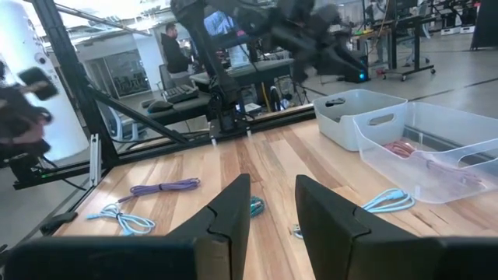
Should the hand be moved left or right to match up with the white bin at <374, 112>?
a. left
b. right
b. right
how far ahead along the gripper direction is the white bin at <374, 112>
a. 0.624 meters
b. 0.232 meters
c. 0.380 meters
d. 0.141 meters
c. 0.380 meters
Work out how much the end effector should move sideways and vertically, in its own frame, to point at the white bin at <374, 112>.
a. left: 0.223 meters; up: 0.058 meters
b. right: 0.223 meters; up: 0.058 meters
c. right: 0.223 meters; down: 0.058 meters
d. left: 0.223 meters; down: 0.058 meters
c. right: 0.223 meters; down: 0.058 meters
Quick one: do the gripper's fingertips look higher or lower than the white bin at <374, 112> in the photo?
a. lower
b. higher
a. lower
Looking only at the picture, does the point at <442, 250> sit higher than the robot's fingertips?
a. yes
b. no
b. no
